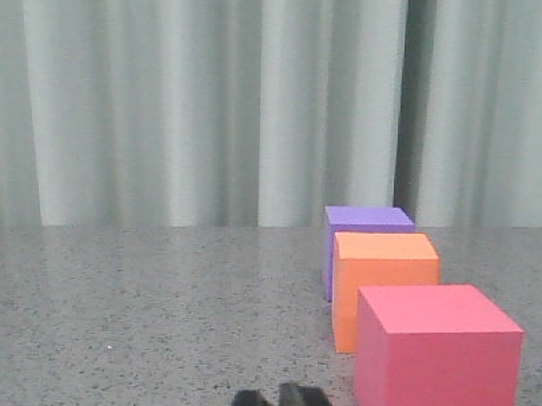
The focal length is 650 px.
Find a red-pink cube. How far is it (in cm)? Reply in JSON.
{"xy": [439, 349], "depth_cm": 28.5}
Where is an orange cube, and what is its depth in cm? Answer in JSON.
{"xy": [369, 258], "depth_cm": 38.6}
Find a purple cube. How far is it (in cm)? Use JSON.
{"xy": [342, 218], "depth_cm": 48.9}
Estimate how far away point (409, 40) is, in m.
0.689
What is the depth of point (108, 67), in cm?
68.5
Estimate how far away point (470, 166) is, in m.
0.730
